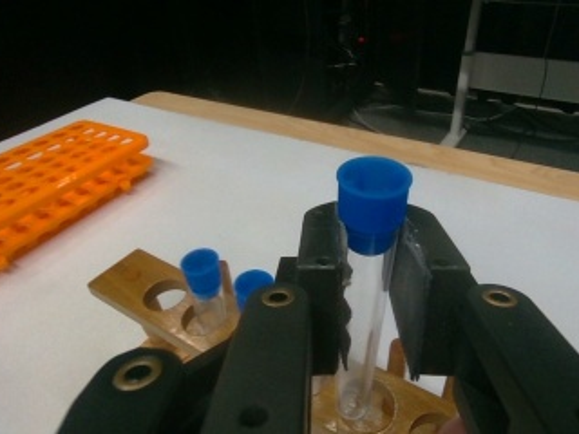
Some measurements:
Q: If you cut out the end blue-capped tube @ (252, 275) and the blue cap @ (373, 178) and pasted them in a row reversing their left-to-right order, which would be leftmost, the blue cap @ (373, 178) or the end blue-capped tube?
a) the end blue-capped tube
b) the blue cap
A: b)
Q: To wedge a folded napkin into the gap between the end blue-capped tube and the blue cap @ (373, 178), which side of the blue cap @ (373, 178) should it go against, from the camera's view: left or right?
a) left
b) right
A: a)
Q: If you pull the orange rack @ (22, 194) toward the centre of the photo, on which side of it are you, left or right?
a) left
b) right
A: b)
